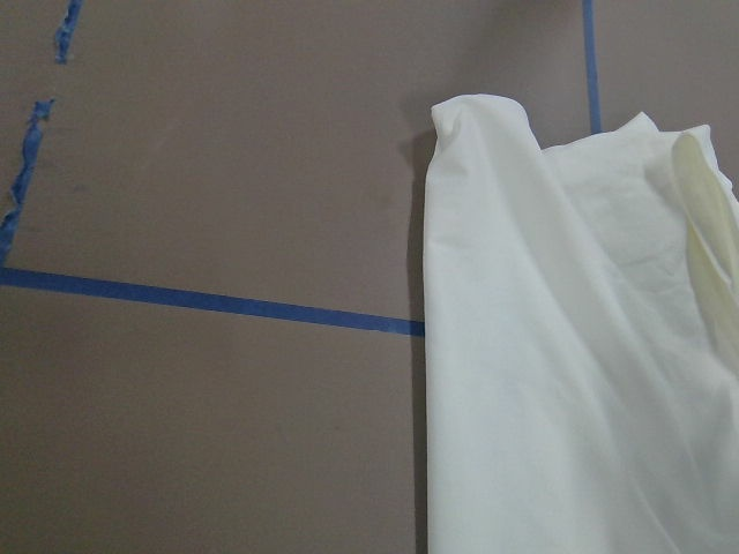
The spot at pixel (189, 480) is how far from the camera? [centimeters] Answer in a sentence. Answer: The camera sees the spot at pixel (189, 480) at a depth of 29.3 centimeters.
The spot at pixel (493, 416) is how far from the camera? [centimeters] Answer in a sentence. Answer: The camera sees the spot at pixel (493, 416) at a depth of 33.9 centimeters.
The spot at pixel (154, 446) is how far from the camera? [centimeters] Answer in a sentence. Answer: The camera sees the spot at pixel (154, 446) at a depth of 29.4 centimeters.
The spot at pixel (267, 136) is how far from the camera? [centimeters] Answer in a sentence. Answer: The camera sees the spot at pixel (267, 136) at a depth of 36.3 centimeters.
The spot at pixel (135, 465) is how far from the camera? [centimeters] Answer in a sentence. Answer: The camera sees the spot at pixel (135, 465) at a depth of 28.9 centimeters.
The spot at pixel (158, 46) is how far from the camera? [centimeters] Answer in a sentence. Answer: The camera sees the spot at pixel (158, 46) at a depth of 36.2 centimeters.
